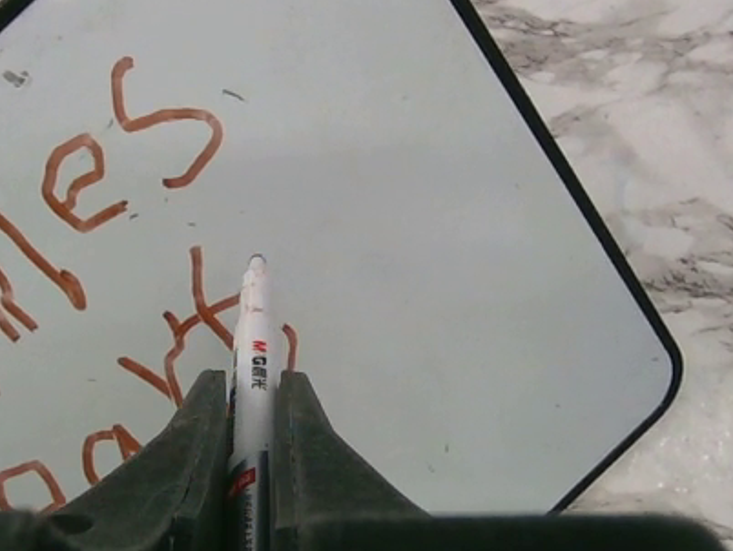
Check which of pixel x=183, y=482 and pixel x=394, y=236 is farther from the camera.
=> pixel x=394, y=236
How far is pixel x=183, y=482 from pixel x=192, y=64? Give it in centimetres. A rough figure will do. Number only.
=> 16
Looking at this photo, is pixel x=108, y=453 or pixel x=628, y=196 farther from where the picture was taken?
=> pixel x=628, y=196
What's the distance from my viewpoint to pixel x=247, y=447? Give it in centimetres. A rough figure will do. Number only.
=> 10
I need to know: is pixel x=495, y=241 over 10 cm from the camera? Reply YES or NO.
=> YES.
